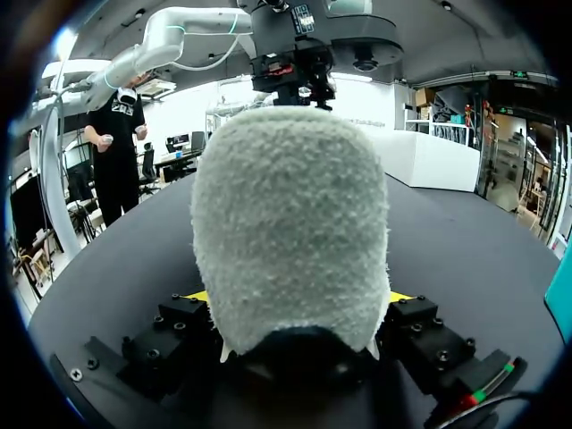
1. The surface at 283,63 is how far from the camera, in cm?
7.4
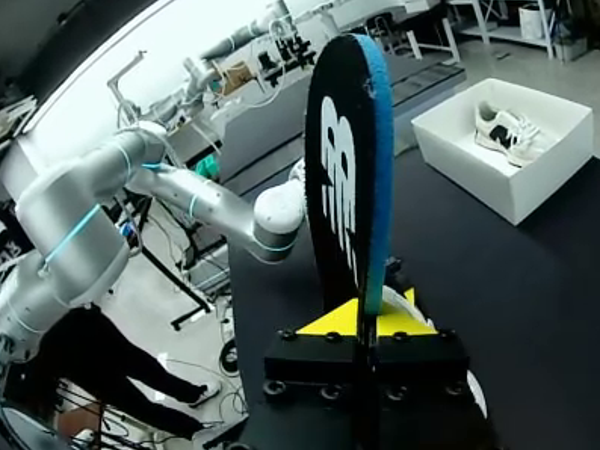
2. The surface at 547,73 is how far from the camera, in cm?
203.9
